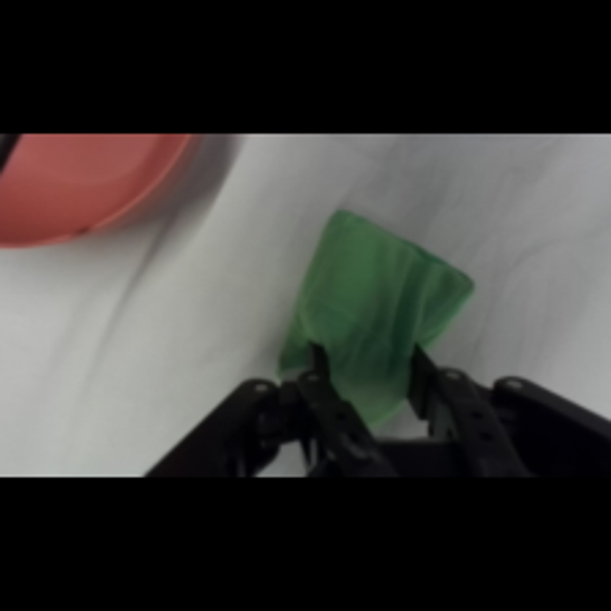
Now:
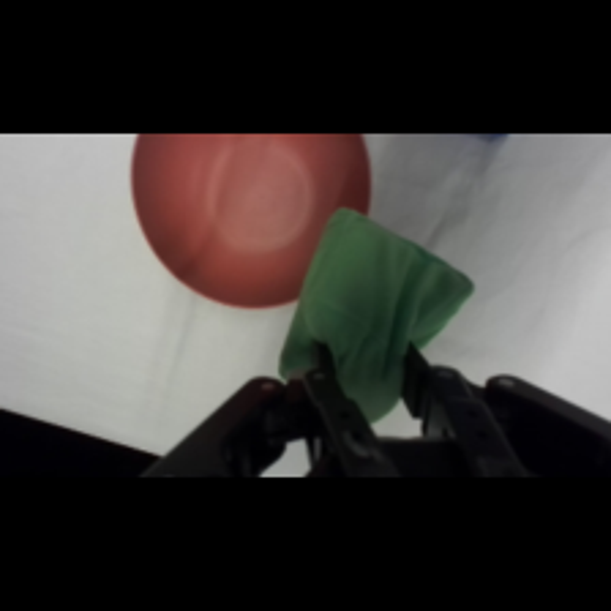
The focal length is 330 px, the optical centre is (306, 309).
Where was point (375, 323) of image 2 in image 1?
moved
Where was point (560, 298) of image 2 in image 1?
[506, 331]
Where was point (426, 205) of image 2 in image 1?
[332, 159]
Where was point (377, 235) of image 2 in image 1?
moved
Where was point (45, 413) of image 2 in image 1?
out of view
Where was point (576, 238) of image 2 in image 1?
[533, 247]
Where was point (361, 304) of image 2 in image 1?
moved
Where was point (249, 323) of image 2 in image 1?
[27, 298]
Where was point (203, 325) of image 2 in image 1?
out of view
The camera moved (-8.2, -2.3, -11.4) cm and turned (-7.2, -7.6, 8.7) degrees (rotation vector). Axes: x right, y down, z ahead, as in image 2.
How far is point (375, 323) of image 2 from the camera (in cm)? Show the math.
In image 1: it moved, so can't triangulate
Estimated depth ≈ 14.9 cm
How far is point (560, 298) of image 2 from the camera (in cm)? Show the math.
In image 1: (506, 331)
Lens distortion: small
Corrected for the turn = (506, 331) rotated by (7.2, 7.6, -8.7) degrees = (571, 252)
Disparity in y = 252 - 298 = -46 px
Pixels from centre = 252 - 309 = -57 px
Depth = (focal length · move down - pixels from centre · move ahead) / disparity = (330 · (-2.3) - (-57) · (-11.4)) / (-46) = (-759 - 649.8) / (-46) = -1408.8 / (-46) = 30.6 cm
